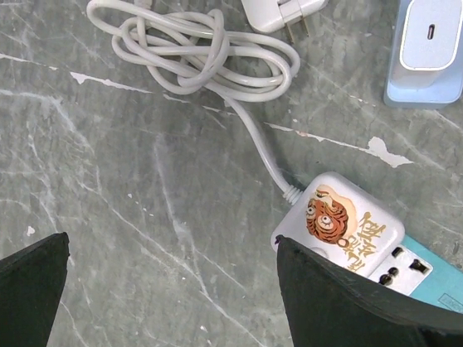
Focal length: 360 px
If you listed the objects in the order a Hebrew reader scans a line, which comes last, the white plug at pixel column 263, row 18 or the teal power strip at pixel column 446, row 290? The white plug
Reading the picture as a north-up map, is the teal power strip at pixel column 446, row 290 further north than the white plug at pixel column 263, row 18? No
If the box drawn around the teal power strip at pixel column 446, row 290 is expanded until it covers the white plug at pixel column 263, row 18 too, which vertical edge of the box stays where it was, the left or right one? Right
